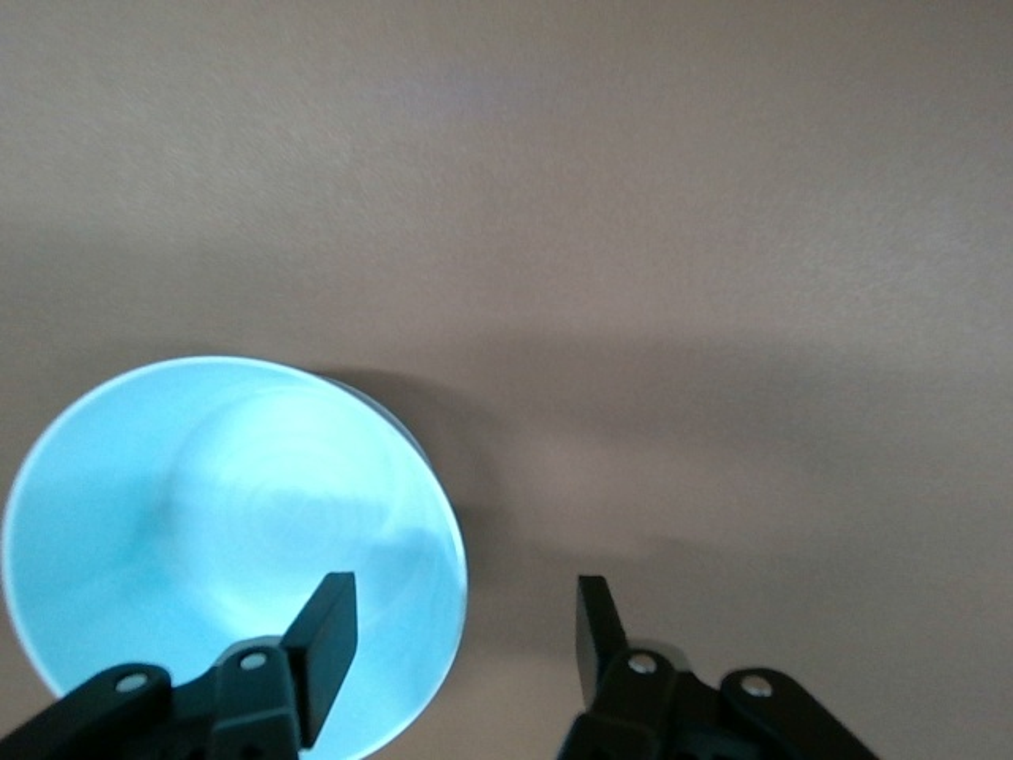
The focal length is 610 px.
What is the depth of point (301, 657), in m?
0.119
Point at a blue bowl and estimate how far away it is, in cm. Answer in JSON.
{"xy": [187, 502], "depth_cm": 19.5}
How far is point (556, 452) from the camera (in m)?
0.198
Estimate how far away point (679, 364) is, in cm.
19.4
